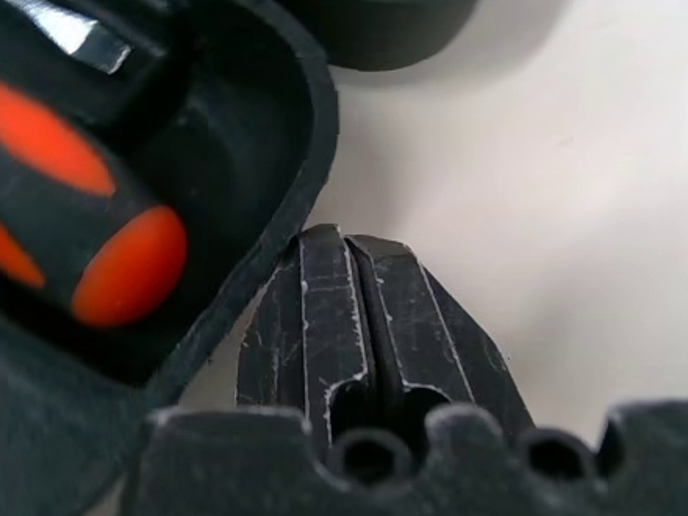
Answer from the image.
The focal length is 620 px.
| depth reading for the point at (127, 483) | 0.058 metres |
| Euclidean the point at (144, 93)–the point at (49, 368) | 0.057 metres |
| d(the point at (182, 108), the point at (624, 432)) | 0.100 metres |
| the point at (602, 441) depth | 0.067 metres |
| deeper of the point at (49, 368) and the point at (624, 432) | the point at (49, 368) |
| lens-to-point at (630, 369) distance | 0.119 metres |
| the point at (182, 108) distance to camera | 0.126 metres |
